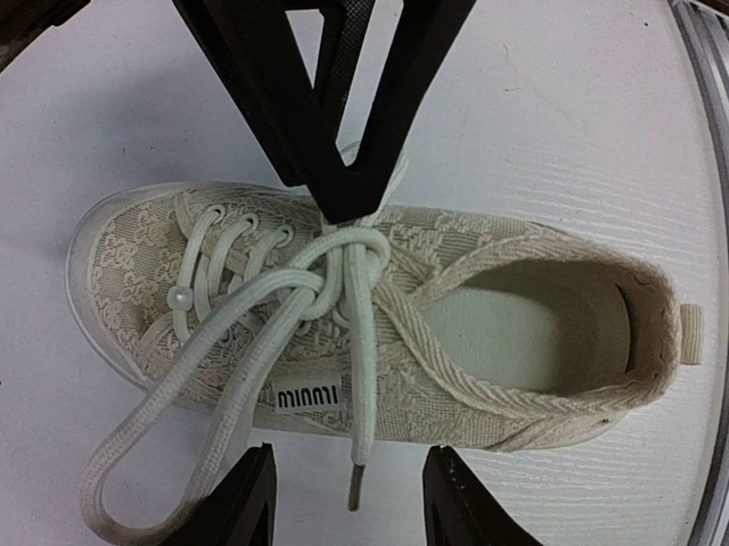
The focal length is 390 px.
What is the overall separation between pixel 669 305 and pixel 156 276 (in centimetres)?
17.4

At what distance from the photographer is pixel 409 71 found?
82 millimetres

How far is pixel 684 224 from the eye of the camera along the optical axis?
0.158 m

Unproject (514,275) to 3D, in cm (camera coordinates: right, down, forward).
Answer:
(5.3, 0.3, 12.1)

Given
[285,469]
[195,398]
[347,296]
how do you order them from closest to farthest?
[347,296], [195,398], [285,469]

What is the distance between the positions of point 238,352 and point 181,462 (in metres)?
0.097

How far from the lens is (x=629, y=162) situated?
0.170 meters

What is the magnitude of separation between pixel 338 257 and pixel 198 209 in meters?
0.070

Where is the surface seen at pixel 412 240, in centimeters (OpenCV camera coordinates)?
(1.6, -0.7, 10.5)

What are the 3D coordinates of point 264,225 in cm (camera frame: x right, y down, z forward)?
(-3.0, -1.3, 12.6)

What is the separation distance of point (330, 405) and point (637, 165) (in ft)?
0.652

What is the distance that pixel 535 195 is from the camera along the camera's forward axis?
0.173 m

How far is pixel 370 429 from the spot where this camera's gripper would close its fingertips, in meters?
0.010

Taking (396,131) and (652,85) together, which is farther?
(652,85)

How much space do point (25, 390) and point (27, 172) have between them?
0.173 meters

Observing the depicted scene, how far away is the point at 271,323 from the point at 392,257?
0.119 feet

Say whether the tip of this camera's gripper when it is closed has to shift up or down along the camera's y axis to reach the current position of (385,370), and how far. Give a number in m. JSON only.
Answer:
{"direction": "up", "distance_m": 0.026}

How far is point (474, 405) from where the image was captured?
3.38 inches

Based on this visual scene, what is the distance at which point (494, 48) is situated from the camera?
19.9 centimetres

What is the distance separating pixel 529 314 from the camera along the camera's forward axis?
0.397 feet

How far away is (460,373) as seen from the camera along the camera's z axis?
0.087 meters

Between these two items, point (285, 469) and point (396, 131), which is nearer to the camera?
point (396, 131)

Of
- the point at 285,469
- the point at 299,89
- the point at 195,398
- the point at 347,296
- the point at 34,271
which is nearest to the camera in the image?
the point at 299,89

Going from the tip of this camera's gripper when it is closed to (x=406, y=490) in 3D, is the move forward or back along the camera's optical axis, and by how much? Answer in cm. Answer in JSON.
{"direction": "forward", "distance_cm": 5.3}

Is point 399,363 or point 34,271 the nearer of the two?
point 399,363

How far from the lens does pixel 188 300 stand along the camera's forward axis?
4.71 inches

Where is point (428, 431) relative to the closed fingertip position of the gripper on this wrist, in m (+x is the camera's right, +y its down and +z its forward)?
(0.020, -0.007, 0.004)
